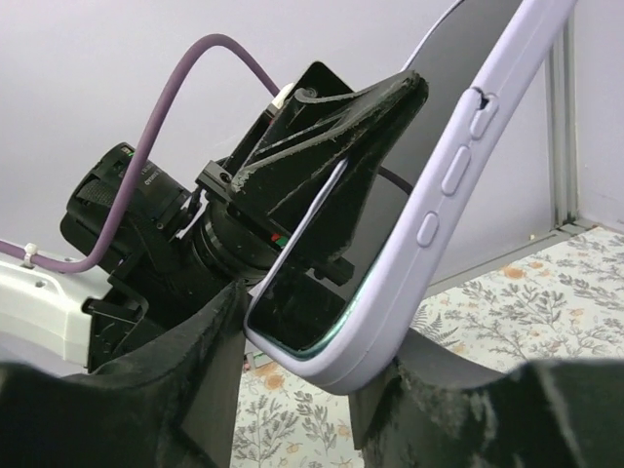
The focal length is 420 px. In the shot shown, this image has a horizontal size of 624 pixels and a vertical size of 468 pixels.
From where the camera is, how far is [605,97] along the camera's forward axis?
0.662 meters

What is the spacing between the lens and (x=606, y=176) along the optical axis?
2.337ft

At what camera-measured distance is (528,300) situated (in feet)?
1.994

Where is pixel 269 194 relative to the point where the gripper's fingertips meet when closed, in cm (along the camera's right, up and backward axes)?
(-1.1, 3.6, -2.6)

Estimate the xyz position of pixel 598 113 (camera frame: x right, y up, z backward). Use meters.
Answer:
(0.452, 0.190, -0.682)

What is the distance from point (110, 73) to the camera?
1.774 feet

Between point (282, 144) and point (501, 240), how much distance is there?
2.390ft

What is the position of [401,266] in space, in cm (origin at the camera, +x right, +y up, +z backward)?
(1.7, -0.6, -8.3)

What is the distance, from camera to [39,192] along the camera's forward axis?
22.25 inches

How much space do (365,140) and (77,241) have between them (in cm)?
19.9

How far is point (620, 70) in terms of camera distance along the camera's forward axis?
62.4 cm

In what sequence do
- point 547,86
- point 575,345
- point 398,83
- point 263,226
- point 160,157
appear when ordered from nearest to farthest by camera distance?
1. point 398,83
2. point 263,226
3. point 575,345
4. point 160,157
5. point 547,86

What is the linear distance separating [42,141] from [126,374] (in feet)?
1.961

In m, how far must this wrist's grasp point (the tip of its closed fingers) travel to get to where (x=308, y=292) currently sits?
0.031

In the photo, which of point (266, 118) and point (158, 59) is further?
point (158, 59)

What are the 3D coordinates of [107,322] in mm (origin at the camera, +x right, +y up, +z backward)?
(-130, -56, -260)

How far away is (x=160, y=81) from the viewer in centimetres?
56.0

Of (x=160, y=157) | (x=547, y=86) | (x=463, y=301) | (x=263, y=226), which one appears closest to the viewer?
(x=263, y=226)

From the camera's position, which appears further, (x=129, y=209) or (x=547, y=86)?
(x=547, y=86)

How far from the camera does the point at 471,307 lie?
62.8cm

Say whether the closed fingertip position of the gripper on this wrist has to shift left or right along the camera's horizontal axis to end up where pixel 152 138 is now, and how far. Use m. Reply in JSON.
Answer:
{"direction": "left", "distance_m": 0.077}

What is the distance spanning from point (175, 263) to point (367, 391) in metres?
0.193

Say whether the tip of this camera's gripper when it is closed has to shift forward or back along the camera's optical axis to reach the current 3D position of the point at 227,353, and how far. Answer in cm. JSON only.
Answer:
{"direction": "back", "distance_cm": 4.5}

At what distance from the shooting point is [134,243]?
0.818 ft

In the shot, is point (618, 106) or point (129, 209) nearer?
point (129, 209)

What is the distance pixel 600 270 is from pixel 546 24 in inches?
25.69
